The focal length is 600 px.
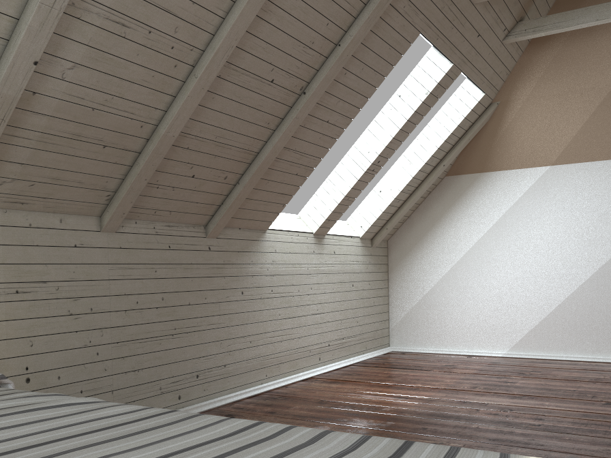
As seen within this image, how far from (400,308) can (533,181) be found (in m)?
1.31

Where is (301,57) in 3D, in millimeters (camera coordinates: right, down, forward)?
(-16, -659, 2412)

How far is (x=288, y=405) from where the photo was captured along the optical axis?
2.74m

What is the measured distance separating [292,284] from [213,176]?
103cm

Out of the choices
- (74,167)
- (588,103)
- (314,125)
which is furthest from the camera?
(588,103)

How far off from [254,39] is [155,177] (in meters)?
0.63

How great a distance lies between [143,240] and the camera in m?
2.48

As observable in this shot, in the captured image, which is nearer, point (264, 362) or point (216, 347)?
point (216, 347)

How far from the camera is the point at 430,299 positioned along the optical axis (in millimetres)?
4400

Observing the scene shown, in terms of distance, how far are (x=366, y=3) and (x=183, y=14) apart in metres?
0.83

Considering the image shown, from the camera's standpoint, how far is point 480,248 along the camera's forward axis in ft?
13.9

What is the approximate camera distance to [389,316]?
456cm

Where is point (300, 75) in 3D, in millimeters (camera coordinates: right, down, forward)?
(-19, -611, 2487)

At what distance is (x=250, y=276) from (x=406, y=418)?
3.63ft

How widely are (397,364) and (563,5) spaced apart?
2.33 meters

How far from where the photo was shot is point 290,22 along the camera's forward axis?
2.24 m

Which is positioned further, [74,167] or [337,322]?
[337,322]

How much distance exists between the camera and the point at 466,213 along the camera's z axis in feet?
14.1

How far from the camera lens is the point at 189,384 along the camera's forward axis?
2649mm

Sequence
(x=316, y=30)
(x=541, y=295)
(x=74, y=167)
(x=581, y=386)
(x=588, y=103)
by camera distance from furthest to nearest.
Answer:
(x=541, y=295) → (x=588, y=103) → (x=581, y=386) → (x=316, y=30) → (x=74, y=167)

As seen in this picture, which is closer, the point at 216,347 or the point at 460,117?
the point at 216,347

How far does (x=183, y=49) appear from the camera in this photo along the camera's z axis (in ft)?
6.58

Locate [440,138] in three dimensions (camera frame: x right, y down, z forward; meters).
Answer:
(0.87, -0.58, 3.93)
